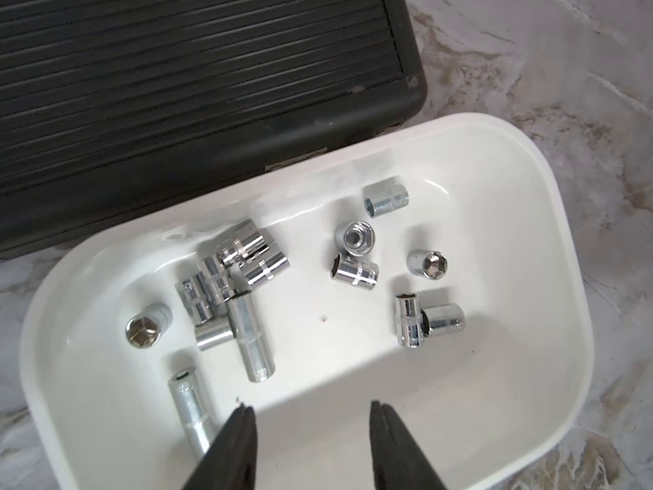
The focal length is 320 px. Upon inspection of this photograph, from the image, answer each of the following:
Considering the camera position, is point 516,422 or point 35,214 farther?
point 516,422

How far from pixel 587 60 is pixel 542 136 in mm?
65

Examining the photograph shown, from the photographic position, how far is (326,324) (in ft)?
0.663

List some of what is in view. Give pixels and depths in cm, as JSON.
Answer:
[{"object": "closed black ribbed case", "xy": [111, 68], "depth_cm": 11.9}]

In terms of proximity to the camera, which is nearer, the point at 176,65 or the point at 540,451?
the point at 176,65

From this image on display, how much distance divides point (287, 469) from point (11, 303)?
0.180 metres

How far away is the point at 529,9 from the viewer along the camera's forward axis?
0.225m

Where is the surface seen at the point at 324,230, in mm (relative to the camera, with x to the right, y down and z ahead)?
(-2, -8, 199)

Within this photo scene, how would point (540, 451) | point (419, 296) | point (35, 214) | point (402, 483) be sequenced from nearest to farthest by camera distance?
point (402, 483), point (35, 214), point (540, 451), point (419, 296)

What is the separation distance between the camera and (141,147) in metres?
0.122

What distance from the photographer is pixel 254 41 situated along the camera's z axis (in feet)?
0.425

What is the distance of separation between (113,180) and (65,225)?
2.5 cm

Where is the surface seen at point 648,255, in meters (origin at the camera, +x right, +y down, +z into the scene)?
(0.247, 0.007, 0.255)

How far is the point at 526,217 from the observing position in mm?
171

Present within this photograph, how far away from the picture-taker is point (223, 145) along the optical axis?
0.127 meters

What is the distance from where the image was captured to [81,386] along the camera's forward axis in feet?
0.493

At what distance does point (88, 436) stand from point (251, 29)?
18.2 centimetres

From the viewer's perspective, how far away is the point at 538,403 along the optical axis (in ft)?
0.582
